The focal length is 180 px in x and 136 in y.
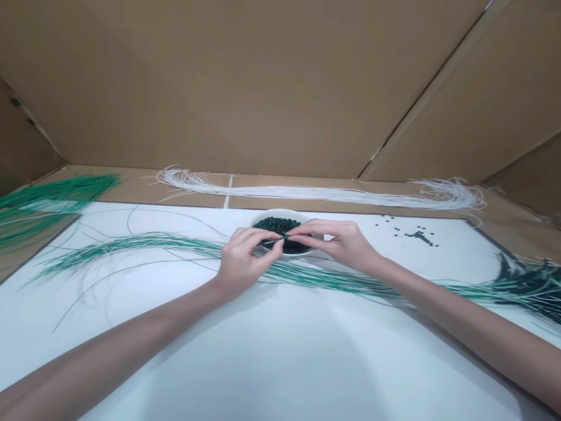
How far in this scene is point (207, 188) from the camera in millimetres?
397

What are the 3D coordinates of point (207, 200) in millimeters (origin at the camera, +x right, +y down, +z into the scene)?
(-156, -29, 375)

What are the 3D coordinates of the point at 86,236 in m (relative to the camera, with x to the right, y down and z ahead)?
(-0.317, 0.057, 0.251)

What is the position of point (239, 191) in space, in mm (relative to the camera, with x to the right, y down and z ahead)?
(-93, -56, 405)

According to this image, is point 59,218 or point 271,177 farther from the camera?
point 271,177

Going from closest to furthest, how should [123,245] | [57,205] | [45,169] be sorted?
[123,245]
[57,205]
[45,169]

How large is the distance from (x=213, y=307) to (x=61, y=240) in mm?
284

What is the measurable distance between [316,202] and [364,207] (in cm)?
10.3

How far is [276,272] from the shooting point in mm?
270

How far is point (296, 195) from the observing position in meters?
0.42

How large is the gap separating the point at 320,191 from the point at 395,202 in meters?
0.16

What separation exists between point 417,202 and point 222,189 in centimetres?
43.5

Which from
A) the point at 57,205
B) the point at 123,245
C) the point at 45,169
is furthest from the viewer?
the point at 45,169

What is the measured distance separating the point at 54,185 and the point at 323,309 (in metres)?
0.57

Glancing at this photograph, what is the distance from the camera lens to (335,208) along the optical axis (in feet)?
1.35

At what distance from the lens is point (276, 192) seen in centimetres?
42.3

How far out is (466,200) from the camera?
0.51 meters

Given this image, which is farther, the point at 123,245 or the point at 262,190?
the point at 262,190

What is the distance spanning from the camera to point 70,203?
28.6 cm

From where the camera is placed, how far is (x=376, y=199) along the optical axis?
451 mm

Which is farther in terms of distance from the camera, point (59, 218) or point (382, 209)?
point (382, 209)

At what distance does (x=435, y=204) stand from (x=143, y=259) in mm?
600

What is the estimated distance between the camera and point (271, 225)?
314 mm
